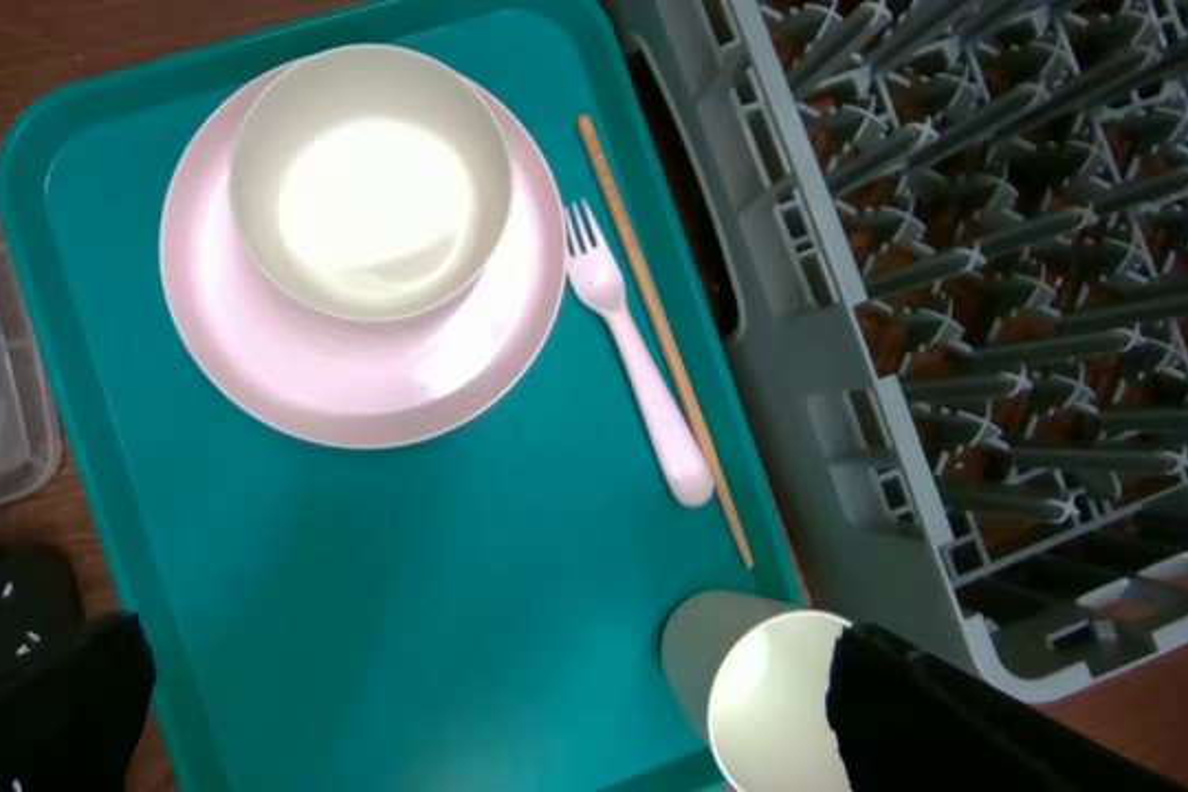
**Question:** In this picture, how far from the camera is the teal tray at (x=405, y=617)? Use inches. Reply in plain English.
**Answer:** From the viewpoint of this photo, the teal tray at (x=405, y=617) is 13.5 in away.

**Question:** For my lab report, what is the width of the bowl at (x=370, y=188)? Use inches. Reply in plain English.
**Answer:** The true width of the bowl at (x=370, y=188) is 4.9 in.

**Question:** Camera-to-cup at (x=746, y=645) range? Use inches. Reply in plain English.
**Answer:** The cup at (x=746, y=645) appears at a camera distance of 10.7 in.

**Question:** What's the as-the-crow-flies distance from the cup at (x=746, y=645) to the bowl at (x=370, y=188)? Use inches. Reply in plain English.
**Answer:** distance from the cup at (x=746, y=645) to the bowl at (x=370, y=188) is roughly 10.2 in

